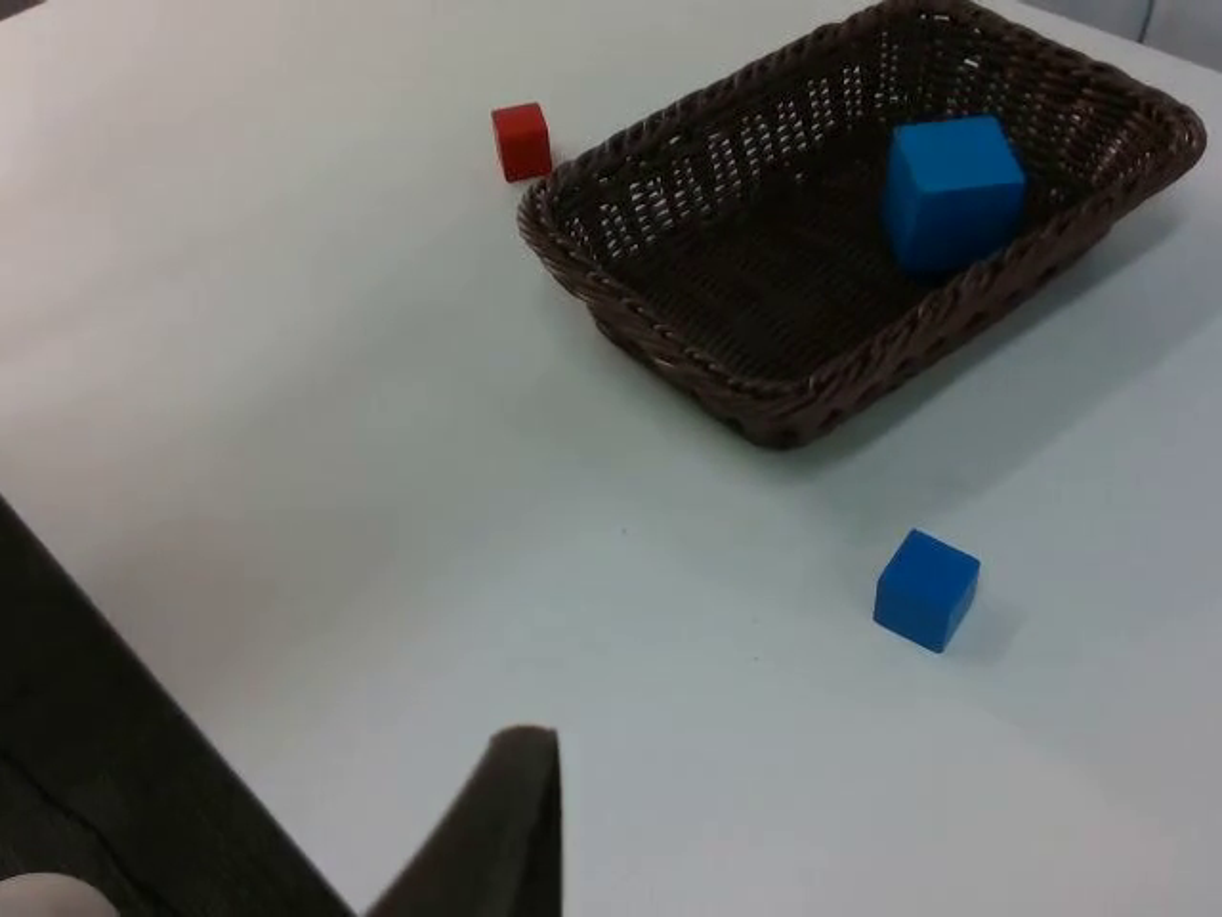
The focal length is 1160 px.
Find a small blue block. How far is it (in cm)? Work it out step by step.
Position in the image: (927, 589)
Opposite edges: (902, 637), (948, 545)
Apparent size = sqrt((948 - 902)**2 + (637 - 545)**2) = 103 px
Physical size ~ 4.0 cm
Depth = focal length * physical size / apparent size = 1160 * 4.0 / 103 = 45.0 cm
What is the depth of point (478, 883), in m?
0.09
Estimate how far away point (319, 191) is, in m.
0.68
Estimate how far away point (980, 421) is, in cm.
51.9
